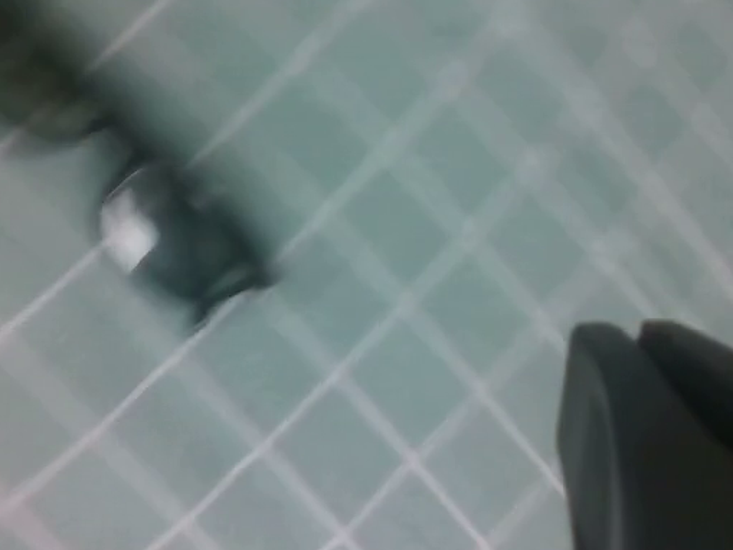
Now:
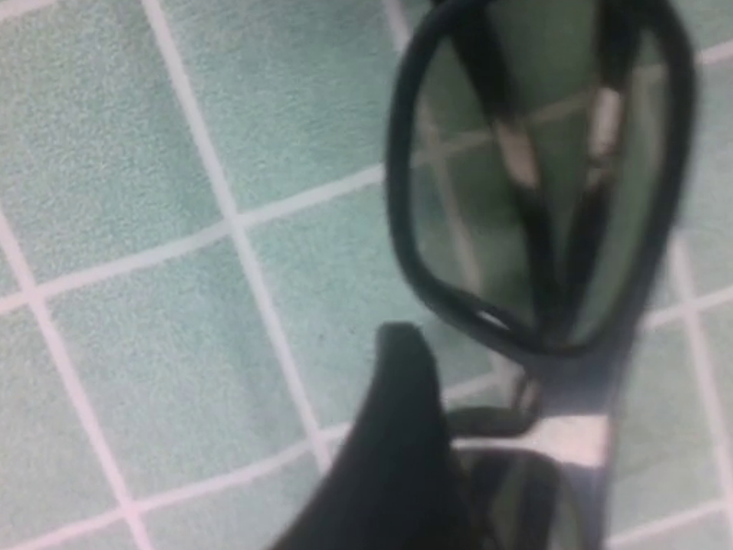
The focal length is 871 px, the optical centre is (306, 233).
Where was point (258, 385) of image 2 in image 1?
[67, 241]
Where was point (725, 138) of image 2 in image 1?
[259, 34]
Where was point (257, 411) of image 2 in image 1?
[72, 256]
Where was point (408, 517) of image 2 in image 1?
on the gripper
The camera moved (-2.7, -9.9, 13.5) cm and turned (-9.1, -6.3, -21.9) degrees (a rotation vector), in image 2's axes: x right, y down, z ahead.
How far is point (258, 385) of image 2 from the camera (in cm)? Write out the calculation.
Match in image 1: (67, 241)
Lens distortion: small
Corrected for the turn = (67, 241) rotated by (9.1, 6.3, 21.9) degrees = (202, 34)
Shift in y = 34 − 385 = -351 px
Pixels from centre = 34 − 233 = -199 px
Depth = (focal length × move down − pixels from centre × move ahead) ÷ shift = (871 × (-9.9) − (-199) × 13.5) ÷ (-351) = (-8622.9 − (-2686.5)) ÷ (-351) = -5936.4 ÷ (-351) = 16.9 cm
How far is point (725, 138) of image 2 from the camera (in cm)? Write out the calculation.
Match in image 1: (259, 34)
Lens distortion: small
Corrected for the turn = (259, 34) rotated by (9.1, 6.3, 21.9) degrees = (462, -101)
Shift in x = 462 − 725 = -263 px
Pixels from centre = 462 − 306 = 156 px
Depth = (focal length × move right − pixels from centre × move ahead) ÷ shift = (871 × (-2.7) − 156 × 13.5) ÷ (-263) = (-2351.7 − 2106) ÷ (-263) = -4457.7 ÷ (-263) = 16.9 cm
